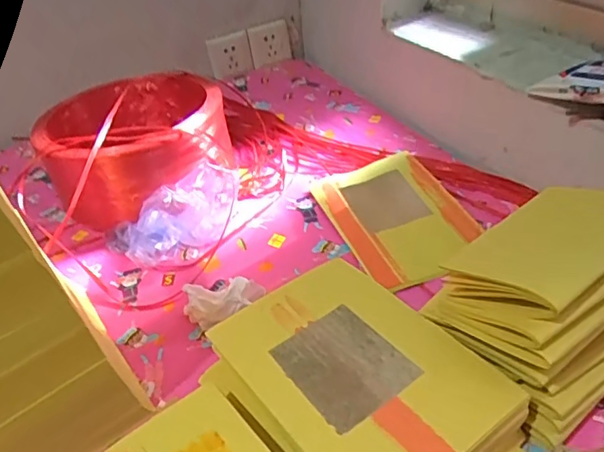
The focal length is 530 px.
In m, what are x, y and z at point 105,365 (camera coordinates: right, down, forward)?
(-0.169, 0.120, 0.455)

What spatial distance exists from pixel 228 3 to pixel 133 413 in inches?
32.44

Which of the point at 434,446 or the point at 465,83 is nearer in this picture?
the point at 434,446

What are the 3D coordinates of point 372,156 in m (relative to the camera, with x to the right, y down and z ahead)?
(0.108, -0.106, 0.810)

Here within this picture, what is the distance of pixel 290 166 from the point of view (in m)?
0.819

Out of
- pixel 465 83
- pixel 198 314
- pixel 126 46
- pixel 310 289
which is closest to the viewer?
pixel 310 289

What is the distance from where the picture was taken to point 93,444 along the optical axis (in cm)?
47.6

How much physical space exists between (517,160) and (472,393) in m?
0.387

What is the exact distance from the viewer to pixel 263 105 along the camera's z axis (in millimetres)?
1011

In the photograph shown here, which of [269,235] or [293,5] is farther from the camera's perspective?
[293,5]

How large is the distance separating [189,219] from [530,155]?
0.448m

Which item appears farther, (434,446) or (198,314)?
(198,314)

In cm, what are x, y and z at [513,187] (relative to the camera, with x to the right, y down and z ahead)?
(27.4, -5.0, 69.0)

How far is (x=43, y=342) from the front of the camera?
410 millimetres

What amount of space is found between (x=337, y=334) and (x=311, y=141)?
17.86 inches

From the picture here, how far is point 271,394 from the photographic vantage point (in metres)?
0.443

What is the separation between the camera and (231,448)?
0.411 m

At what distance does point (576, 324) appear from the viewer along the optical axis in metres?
0.385

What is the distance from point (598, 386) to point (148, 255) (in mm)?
500

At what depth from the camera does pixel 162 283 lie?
0.648 meters

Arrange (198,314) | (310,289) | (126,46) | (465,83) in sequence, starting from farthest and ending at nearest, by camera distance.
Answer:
(126,46) > (465,83) > (198,314) > (310,289)

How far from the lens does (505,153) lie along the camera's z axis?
68.8 cm

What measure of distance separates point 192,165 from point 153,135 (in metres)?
0.076
